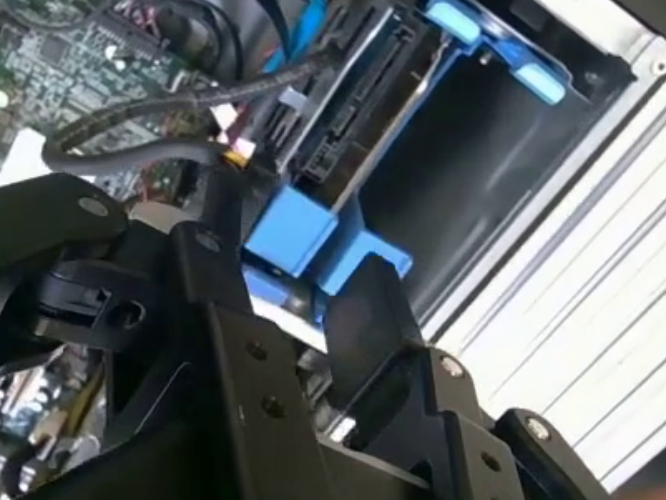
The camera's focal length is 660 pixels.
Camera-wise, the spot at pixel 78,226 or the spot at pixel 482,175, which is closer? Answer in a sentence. Checking the spot at pixel 78,226 against the spot at pixel 482,175, the one with less depth is the spot at pixel 78,226.
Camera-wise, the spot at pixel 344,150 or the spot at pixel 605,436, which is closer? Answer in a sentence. Checking the spot at pixel 344,150 against the spot at pixel 605,436, the one with less depth is the spot at pixel 344,150.
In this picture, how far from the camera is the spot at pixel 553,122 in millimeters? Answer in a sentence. The photo places the spot at pixel 553,122 at a depth of 225 mm.
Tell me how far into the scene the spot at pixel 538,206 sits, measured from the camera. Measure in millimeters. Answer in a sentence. The spot at pixel 538,206 has a depth from the camera of 210 mm.
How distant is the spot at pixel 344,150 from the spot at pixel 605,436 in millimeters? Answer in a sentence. The distance of the spot at pixel 605,436 from the spot at pixel 344,150 is about 338 mm.
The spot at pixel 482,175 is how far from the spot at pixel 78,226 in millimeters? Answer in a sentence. The segment joining the spot at pixel 78,226 and the spot at pixel 482,175 has a length of 180 mm.
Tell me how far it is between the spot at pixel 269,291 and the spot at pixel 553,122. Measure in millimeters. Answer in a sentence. In the real scene, the spot at pixel 269,291 and the spot at pixel 553,122 are separated by 110 mm, point to point.
